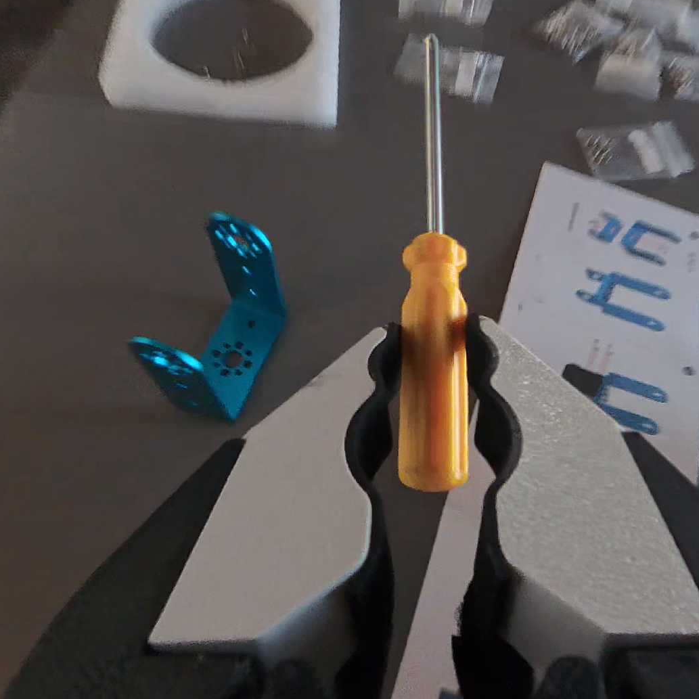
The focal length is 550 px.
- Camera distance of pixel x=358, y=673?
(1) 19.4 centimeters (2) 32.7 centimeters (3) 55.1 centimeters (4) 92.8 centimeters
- (1) 19.4 centimeters
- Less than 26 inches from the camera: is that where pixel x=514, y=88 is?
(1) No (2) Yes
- (2) Yes
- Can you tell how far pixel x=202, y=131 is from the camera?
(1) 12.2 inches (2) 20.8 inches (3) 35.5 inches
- (1) 12.2 inches
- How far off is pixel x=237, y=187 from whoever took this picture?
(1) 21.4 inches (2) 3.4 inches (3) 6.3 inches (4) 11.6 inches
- (4) 11.6 inches
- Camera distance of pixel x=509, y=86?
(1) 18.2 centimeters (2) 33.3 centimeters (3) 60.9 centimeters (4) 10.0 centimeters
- (2) 33.3 centimeters
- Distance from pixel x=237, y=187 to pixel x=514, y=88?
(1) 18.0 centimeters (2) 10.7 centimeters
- (1) 18.0 centimeters
